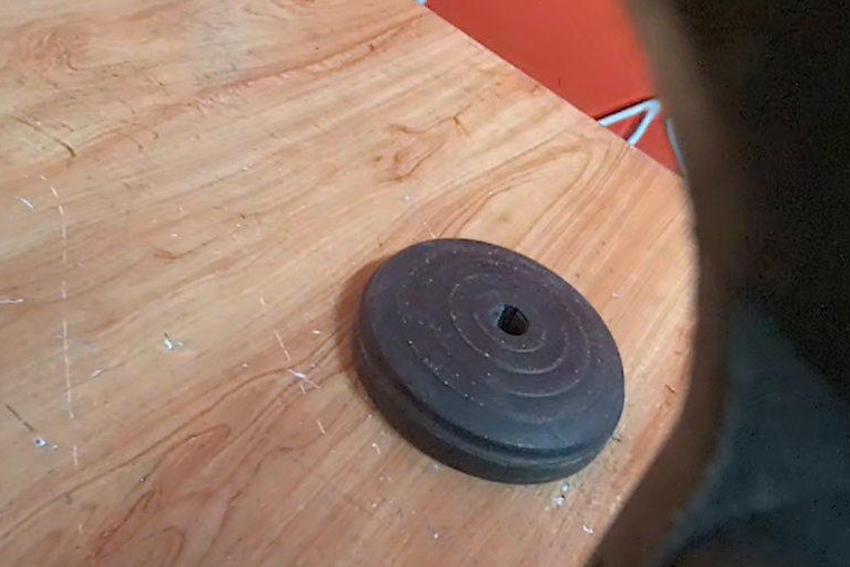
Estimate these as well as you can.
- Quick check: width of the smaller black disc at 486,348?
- I'd say 10.4 centimetres.
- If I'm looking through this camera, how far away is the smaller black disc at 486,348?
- Somewhere near 27.7 centimetres.
